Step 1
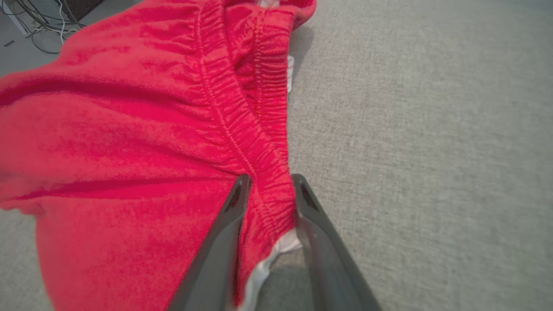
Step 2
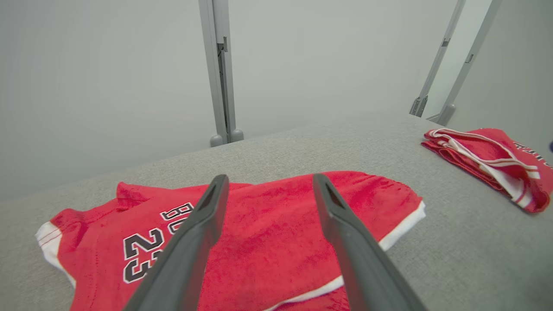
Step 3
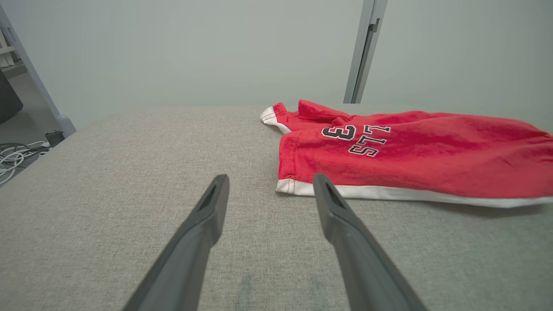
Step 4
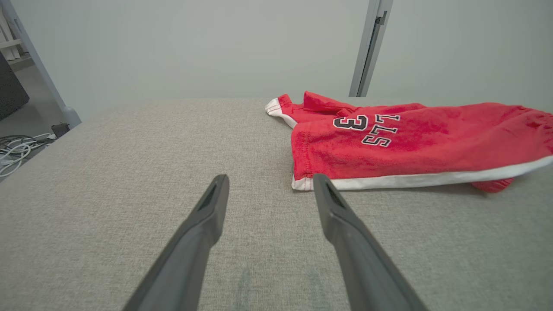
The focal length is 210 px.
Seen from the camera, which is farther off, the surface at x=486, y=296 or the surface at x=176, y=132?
The surface at x=176, y=132.
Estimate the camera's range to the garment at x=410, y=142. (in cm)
21.0 centimeters.
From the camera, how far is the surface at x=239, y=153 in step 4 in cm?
25.3 centimeters.
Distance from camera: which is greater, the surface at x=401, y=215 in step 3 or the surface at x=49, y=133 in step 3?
The surface at x=49, y=133 in step 3.
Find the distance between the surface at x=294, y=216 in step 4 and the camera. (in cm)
18.5 centimeters.
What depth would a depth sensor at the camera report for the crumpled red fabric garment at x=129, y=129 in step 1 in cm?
10.3 centimeters.
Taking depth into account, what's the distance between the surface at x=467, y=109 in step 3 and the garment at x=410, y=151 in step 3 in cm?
81.5 centimeters.
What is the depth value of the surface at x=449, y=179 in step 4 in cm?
19.6 centimeters.
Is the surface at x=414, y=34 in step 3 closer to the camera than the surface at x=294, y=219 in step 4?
No.
